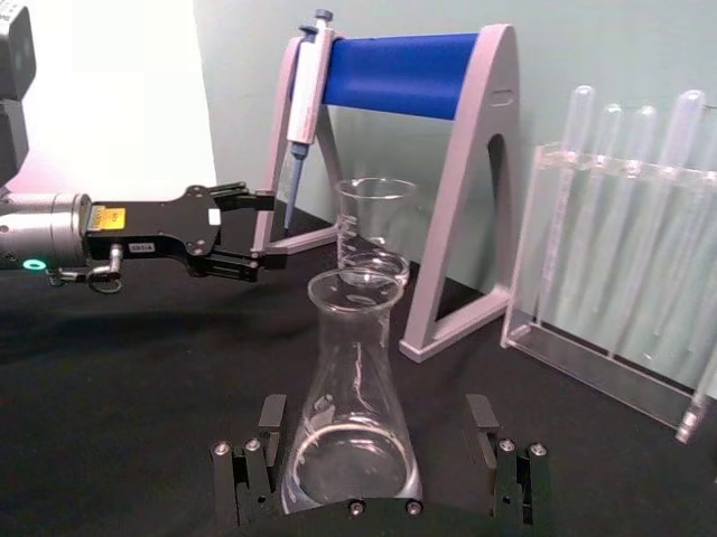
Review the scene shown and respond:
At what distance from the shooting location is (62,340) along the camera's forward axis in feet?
1.361

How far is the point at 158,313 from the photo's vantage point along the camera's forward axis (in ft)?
1.514

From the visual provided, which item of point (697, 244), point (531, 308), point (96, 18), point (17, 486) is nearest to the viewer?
point (17, 486)

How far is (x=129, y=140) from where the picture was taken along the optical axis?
0.920m

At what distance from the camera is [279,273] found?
549mm

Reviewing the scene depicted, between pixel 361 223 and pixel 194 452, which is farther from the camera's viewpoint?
pixel 361 223

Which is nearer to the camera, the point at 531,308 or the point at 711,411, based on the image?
the point at 711,411

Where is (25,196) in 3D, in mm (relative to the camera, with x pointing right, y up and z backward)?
(-237, 52, -314)

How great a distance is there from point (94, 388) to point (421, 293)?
0.922 ft

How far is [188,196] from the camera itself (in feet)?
1.207

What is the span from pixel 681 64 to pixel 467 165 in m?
0.163

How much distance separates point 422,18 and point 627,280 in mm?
340

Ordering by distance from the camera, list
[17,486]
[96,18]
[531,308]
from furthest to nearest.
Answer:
[96,18]
[531,308]
[17,486]

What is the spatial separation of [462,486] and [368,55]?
0.381 meters

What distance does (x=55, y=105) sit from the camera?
2.707 feet

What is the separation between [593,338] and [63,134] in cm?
96.2

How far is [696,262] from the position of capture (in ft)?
1.113

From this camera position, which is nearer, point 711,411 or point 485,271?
point 711,411

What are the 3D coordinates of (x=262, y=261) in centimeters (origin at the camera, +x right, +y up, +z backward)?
(-7.3, 0.6, -34.5)

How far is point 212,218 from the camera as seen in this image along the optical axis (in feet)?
1.161

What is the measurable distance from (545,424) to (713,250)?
183 mm

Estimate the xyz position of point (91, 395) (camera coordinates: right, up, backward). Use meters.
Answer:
(-0.210, -0.101, -0.348)

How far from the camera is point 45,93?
0.810 meters
